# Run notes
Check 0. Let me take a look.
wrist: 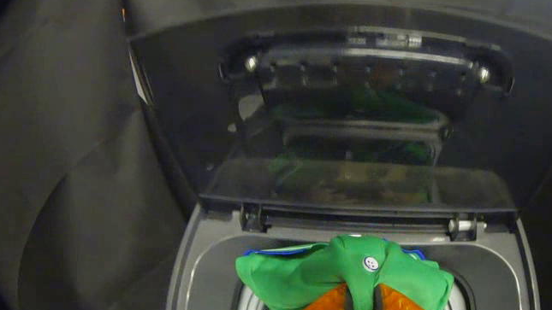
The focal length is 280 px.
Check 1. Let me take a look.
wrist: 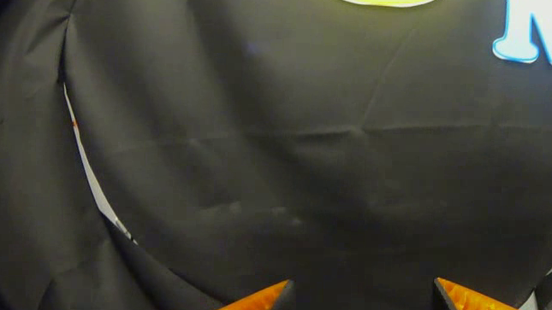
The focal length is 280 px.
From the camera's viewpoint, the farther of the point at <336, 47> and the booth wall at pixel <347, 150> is the booth wall at pixel <347, 150>.
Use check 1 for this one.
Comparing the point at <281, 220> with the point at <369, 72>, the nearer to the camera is the point at <369, 72>.
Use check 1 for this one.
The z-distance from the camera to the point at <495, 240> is 552 millimetres.
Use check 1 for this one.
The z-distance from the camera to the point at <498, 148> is 463 millimetres.
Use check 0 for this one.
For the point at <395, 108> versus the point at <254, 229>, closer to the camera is the point at <395, 108>.
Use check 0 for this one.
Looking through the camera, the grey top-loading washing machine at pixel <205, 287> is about 270 millimetres away.
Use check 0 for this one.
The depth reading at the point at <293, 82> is 180 millimetres.
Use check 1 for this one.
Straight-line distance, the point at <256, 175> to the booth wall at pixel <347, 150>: 185 millimetres.
